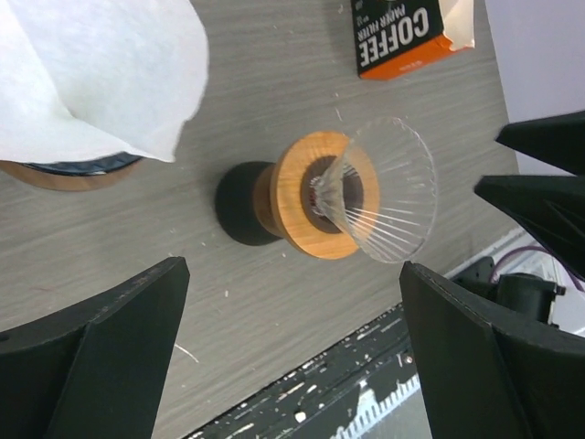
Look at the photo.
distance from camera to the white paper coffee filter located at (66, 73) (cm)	21
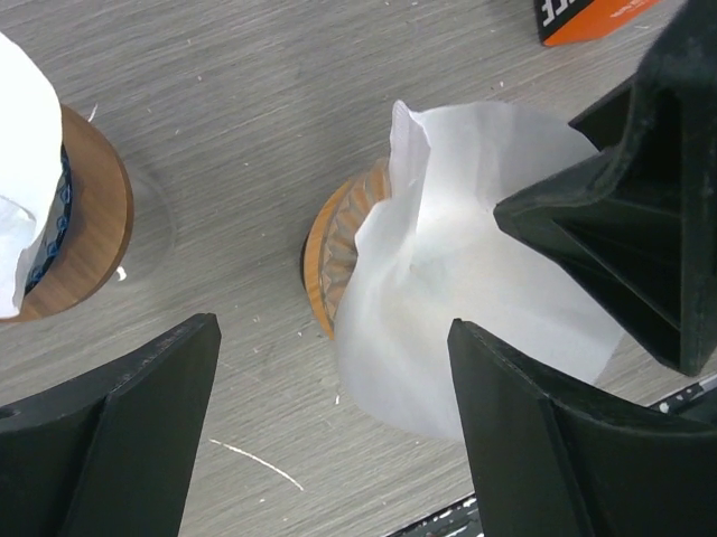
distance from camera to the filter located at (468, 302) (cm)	19
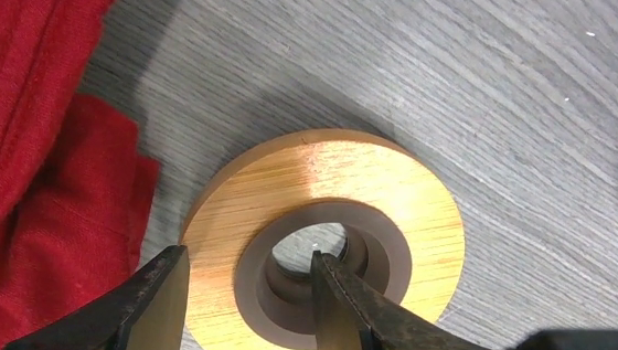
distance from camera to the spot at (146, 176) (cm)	15
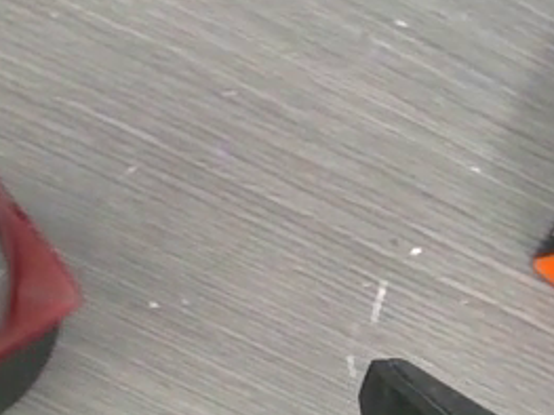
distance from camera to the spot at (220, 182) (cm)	35
